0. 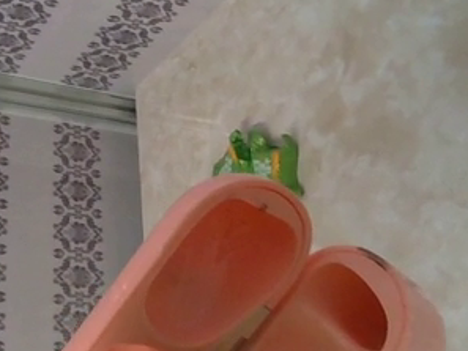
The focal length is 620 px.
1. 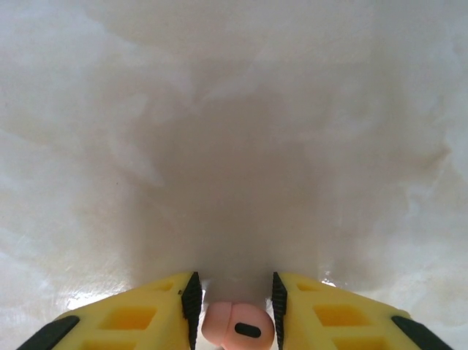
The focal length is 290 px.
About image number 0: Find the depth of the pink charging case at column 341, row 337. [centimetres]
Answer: 9.7
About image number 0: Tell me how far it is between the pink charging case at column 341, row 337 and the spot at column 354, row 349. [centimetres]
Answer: 0.3
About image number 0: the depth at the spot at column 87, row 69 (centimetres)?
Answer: 81.6
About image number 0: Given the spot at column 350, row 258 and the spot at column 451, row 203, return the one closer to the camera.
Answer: spot at column 350, row 258
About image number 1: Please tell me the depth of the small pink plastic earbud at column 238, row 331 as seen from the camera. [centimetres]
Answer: 8.6
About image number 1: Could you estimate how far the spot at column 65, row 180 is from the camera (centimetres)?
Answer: 8.1
